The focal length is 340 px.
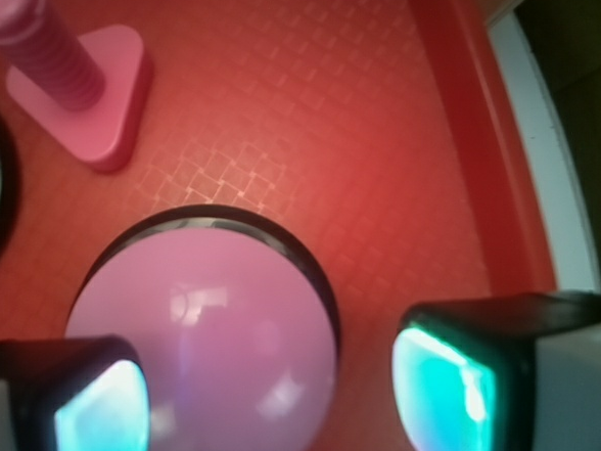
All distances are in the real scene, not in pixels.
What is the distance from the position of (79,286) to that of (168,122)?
0.212 feet

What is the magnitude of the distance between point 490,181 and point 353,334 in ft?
0.24

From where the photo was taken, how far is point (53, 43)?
0.07 meters

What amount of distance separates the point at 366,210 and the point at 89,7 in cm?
12.9

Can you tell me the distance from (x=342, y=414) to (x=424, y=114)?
115 millimetres

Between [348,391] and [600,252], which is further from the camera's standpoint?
[600,252]

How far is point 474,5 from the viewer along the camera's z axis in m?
0.12

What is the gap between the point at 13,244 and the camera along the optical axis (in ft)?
0.34

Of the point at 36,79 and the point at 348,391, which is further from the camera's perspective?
the point at 348,391

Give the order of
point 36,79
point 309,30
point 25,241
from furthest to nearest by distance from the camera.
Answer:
point 309,30
point 25,241
point 36,79

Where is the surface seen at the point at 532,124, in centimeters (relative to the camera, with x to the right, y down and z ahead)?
(10.1, -4.4, 14.8)

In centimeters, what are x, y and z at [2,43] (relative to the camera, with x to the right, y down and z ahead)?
(-6.6, -4.1, 6.4)

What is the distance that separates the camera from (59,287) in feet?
0.34

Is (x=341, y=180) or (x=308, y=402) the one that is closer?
(x=308, y=402)

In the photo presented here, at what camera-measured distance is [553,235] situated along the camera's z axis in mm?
145

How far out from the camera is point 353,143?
4.96 inches

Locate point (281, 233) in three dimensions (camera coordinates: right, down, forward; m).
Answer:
(-0.006, 0.002, 0.102)

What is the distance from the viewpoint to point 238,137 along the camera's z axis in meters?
0.12

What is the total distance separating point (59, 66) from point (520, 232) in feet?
0.50

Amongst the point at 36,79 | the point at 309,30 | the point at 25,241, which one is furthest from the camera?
the point at 309,30

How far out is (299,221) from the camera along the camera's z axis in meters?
0.12

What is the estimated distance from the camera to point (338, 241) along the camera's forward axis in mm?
122

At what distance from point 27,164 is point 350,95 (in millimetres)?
119
